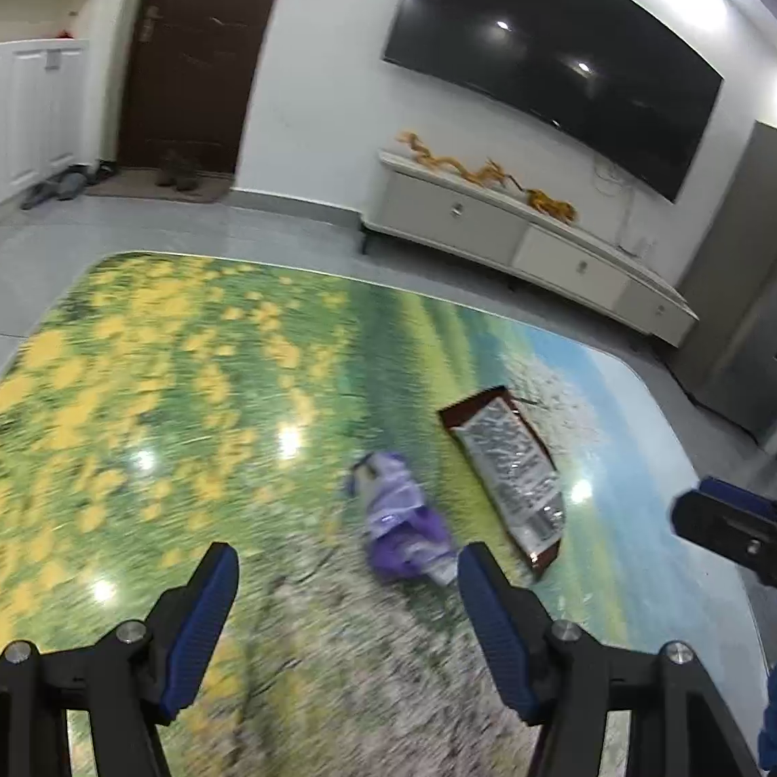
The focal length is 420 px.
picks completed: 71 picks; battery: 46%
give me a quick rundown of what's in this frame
A black gripper with blue pads is over a glossy table printed with a colorful landscape, with a crumpled purple wrapper and a brown-edged silver packet on it. Behind it are a wall-mounted TV, a low white cabinet with golden dragon-like ornaments, and a dark door with shoes near it.

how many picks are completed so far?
71 picks are completed so far.

How wide is the crumpled purple wrapper seen at (404, 524) where the fingers would close on it, in cm? Format: JSON
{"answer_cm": 3.1}

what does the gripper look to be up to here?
It looks like it's about to pick up wrappers, probably to clear them away.

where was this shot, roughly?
Indoors, in a home living room

